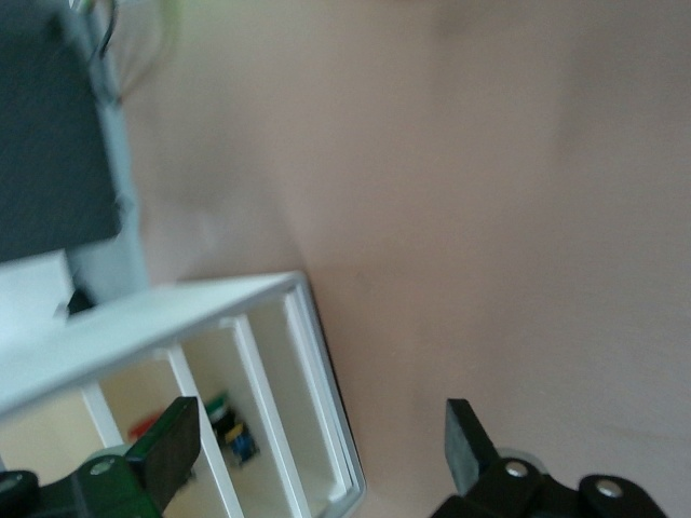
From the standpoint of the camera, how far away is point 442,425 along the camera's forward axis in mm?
387

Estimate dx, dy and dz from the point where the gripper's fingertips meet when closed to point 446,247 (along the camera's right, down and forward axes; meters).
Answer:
(0.087, -0.075, 0.165)

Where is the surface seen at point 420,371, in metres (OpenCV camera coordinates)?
(0.066, 0.100, 0.385)

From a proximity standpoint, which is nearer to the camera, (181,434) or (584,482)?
(584,482)

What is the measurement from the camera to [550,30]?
0.24m

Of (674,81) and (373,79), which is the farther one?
(373,79)

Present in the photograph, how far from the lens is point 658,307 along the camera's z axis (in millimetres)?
244

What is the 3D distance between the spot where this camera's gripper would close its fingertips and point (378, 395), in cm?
28.4

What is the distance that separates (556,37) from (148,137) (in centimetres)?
55.8

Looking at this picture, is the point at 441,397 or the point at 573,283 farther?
the point at 441,397

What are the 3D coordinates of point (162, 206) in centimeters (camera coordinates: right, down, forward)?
(-28.9, -8.8, 64.5)

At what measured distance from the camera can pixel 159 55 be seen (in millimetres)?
527

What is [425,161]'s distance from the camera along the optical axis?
319 mm

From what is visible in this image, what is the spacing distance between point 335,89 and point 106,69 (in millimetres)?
484

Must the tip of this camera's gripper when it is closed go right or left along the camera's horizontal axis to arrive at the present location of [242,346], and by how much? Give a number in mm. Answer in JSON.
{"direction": "left", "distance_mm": 91}

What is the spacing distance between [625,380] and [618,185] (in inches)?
4.98

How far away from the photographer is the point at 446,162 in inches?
12.14

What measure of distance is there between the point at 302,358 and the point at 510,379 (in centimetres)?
22.1

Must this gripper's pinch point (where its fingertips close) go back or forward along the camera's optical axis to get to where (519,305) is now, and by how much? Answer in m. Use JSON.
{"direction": "forward", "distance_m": 0.138}

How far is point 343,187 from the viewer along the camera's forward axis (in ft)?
1.26

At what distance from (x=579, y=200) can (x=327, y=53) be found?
9.13 inches

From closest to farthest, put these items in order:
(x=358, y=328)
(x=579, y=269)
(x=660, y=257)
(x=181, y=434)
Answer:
(x=181, y=434) → (x=660, y=257) → (x=579, y=269) → (x=358, y=328)

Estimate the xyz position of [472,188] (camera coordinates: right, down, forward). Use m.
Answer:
(0.089, -0.054, 0.300)

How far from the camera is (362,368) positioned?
440mm

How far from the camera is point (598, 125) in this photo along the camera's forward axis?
0.24 meters

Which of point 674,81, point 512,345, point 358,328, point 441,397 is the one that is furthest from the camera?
point 358,328

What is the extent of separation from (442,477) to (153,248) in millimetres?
576
